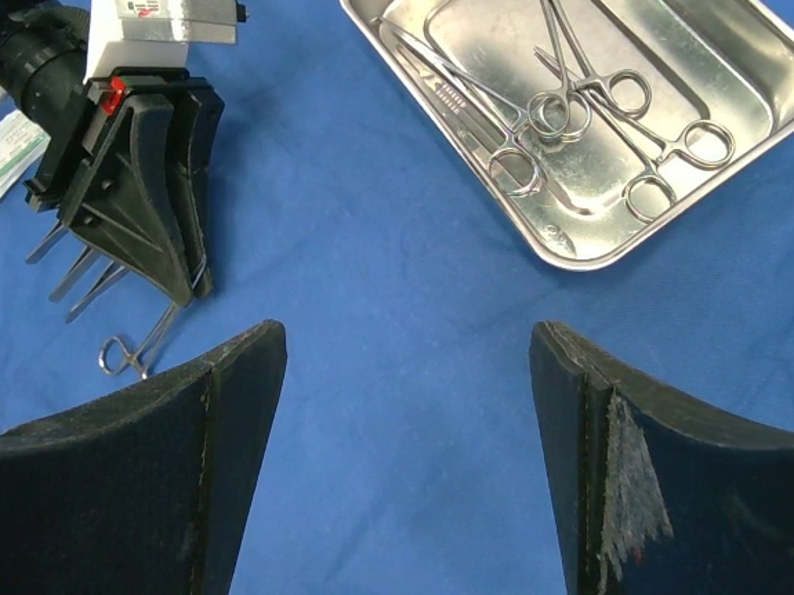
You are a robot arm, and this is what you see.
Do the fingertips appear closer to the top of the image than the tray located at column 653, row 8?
no

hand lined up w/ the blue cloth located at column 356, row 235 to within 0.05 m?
no

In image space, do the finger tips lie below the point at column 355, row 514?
no

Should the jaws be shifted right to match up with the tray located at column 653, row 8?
yes

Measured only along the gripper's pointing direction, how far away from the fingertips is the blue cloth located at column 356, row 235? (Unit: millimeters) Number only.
149

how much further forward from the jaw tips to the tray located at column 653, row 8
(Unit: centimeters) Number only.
23.3

